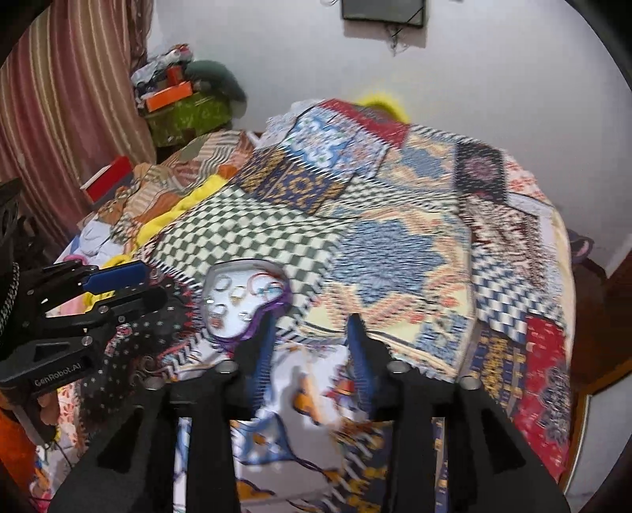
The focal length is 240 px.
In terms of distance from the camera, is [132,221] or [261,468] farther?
[132,221]

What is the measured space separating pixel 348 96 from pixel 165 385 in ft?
4.664

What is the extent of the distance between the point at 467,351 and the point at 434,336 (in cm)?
4.2

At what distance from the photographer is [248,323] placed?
0.213 metres

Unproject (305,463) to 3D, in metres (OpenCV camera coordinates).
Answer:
(-0.001, 0.142, 0.127)

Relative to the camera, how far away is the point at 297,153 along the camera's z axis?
457 mm

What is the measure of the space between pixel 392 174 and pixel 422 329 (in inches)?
15.03

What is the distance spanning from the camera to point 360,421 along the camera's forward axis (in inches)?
5.87

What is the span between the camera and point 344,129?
0.496 meters

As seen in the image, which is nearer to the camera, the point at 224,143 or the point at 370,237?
the point at 370,237

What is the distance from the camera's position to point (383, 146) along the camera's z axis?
51.9cm

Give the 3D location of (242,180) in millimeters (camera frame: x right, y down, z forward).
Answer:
(-122, -150, 427)

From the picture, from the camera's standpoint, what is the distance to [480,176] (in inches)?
17.96

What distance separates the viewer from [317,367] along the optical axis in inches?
7.03

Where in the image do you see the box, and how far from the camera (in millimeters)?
[237,304], 242 millimeters

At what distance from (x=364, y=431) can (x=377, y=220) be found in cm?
25.0

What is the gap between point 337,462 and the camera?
12.6 centimetres

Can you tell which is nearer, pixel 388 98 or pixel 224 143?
pixel 224 143
